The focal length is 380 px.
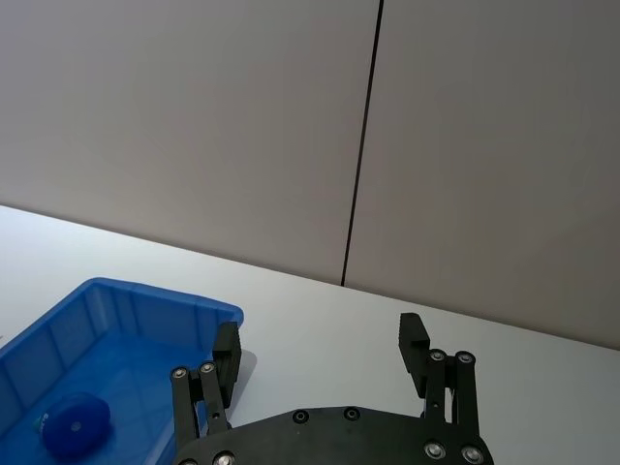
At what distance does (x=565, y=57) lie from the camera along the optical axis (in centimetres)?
35.8

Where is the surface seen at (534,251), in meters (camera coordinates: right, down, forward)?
(0.268, 0.022, 0.451)

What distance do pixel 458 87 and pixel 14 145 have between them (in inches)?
26.02

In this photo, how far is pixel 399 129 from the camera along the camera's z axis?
0.433 meters

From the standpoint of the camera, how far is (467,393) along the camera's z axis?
137 millimetres

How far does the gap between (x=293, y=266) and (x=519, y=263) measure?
0.299 meters

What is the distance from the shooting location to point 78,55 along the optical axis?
1.650 ft

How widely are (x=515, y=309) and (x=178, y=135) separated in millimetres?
504

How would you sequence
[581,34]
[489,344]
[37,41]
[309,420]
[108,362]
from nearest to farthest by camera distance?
[309,420], [581,34], [108,362], [489,344], [37,41]

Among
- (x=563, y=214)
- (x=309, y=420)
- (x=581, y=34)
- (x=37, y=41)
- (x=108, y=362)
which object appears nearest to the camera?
(x=309, y=420)

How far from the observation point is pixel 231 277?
0.543 meters

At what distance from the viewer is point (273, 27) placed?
422mm

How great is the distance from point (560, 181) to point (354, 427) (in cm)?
41.0

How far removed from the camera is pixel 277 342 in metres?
0.445

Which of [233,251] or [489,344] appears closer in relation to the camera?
[489,344]

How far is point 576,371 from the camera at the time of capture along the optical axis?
17.26 inches

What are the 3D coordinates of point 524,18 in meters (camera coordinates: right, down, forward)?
(0.202, -0.201, 0.353)

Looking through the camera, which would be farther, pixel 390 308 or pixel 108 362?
pixel 390 308

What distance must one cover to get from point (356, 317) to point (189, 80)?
0.368 meters

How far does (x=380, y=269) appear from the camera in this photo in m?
0.526

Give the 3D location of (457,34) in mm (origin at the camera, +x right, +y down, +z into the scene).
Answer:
(148, -197, 375)

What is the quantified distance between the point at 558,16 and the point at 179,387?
42.8 centimetres
